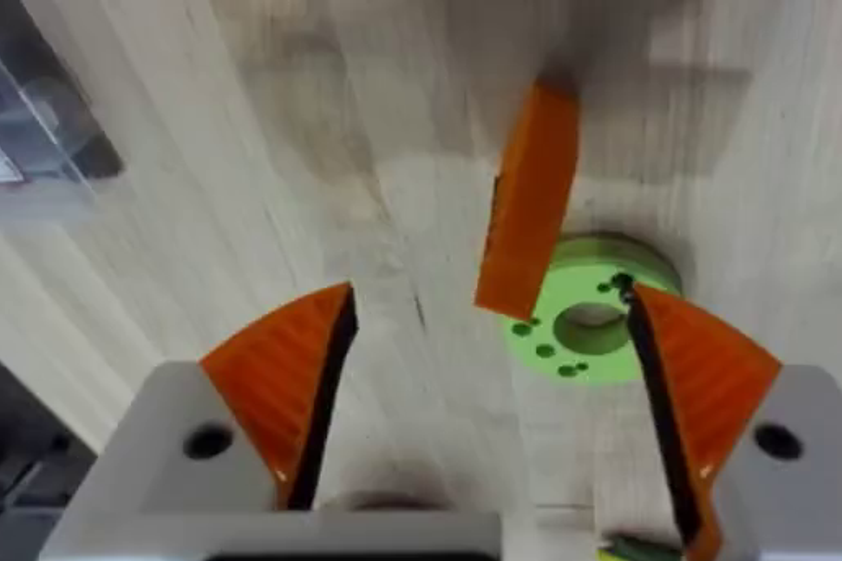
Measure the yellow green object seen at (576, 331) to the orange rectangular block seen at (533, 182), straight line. 0.132 m.
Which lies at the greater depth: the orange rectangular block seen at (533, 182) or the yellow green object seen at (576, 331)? The yellow green object.
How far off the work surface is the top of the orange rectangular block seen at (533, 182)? 0.088 m.
